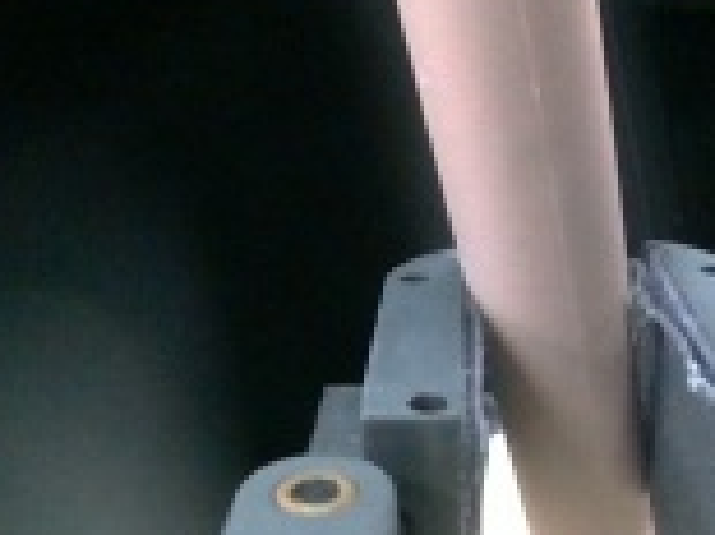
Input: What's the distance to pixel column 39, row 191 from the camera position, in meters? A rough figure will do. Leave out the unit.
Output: 1.3
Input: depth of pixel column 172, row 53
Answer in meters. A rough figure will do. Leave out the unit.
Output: 1.3
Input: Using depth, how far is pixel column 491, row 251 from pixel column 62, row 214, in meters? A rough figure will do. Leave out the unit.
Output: 1.3
